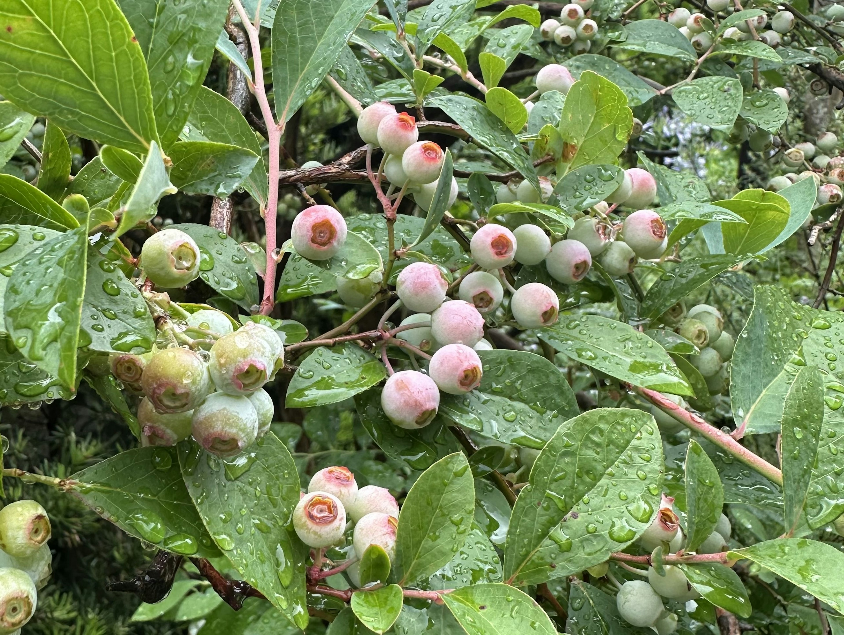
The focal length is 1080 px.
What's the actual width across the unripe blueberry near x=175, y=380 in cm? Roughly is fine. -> 1 centimeter.
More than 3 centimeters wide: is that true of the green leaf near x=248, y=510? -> No.
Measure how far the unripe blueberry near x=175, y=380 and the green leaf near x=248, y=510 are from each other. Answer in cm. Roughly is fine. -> 3 centimeters.
